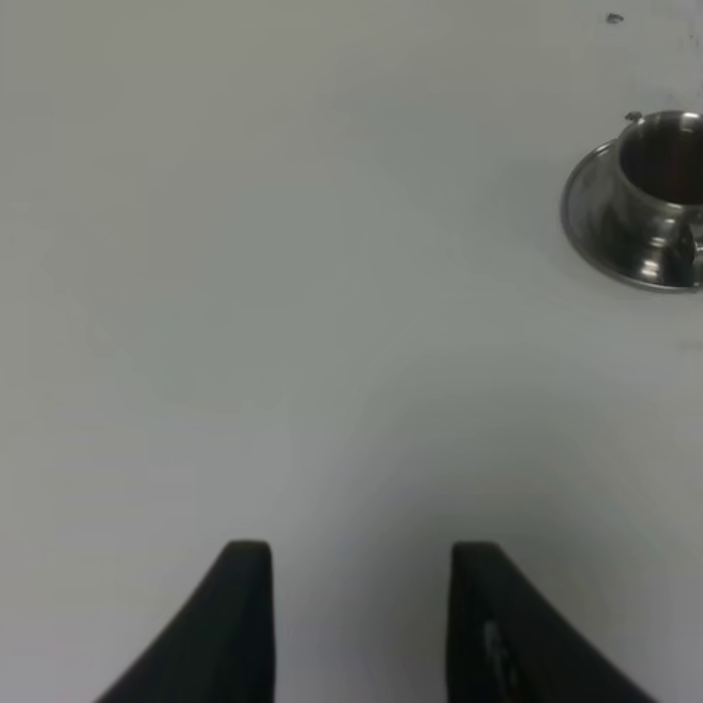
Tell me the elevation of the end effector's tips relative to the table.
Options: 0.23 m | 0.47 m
0.23 m

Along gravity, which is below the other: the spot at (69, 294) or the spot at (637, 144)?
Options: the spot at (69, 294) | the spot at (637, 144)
the spot at (69, 294)

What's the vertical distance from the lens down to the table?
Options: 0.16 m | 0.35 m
0.35 m

